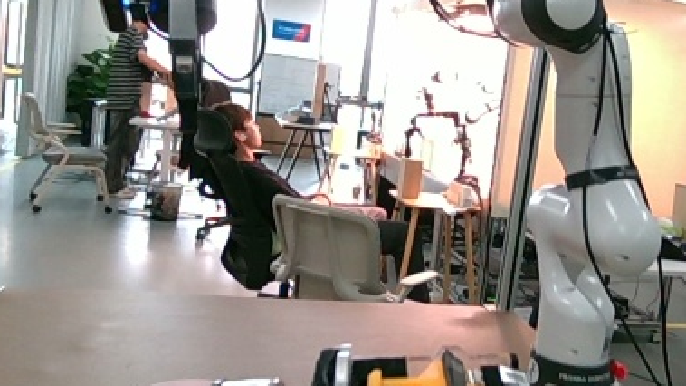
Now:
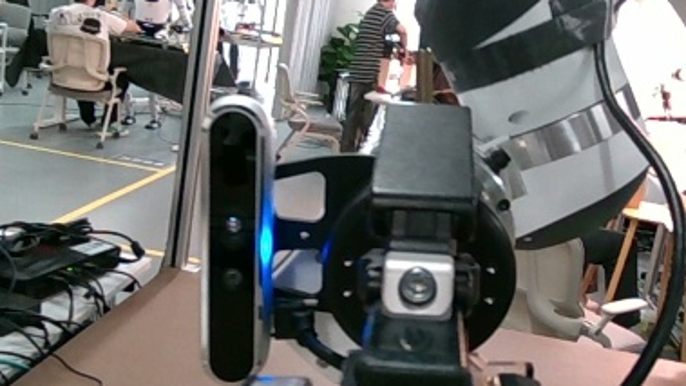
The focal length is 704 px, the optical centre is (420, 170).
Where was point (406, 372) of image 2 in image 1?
moved
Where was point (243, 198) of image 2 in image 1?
moved
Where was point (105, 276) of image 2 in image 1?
out of view
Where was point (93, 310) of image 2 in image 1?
out of view
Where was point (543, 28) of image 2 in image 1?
moved
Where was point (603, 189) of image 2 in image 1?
moved
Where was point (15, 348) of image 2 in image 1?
out of view
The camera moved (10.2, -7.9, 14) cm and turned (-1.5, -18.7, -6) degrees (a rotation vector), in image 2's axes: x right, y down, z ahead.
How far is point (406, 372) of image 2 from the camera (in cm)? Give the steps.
Match in image 1: it moved, so can't triangulate
Depth ~ 17.2 cm
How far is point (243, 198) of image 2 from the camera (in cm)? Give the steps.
Match in image 1: it moved, so can't triangulate
Depth ~ 26.1 cm
